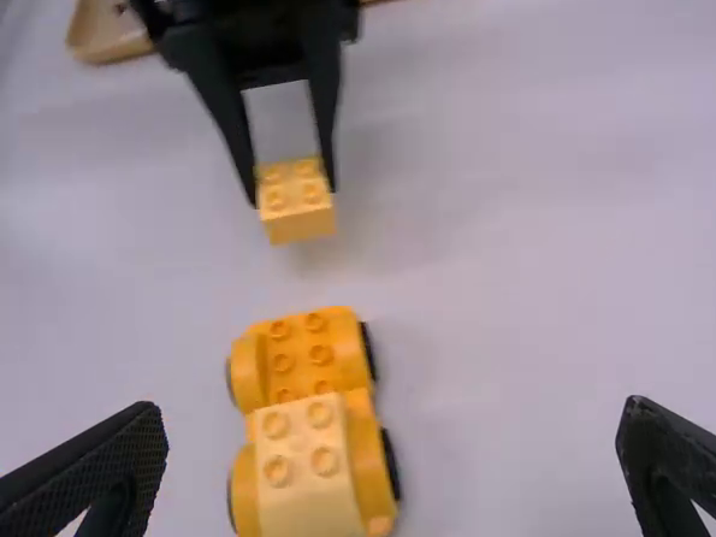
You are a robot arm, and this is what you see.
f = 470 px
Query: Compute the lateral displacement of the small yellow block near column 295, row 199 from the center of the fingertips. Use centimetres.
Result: 4.3cm to the left, more or less.
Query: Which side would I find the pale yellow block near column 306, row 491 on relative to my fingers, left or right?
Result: For the pale yellow block near column 306, row 491, it's left.
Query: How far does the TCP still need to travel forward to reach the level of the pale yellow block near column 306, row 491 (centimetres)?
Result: 3.4cm or so.
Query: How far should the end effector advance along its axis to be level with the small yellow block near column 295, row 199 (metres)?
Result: About 0.134m.
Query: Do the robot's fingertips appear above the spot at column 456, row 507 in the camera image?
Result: Yes.
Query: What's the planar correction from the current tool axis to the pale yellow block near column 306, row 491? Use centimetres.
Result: Go 2.7cm to the left and 6.5cm down.
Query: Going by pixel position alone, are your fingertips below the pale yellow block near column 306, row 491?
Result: No.
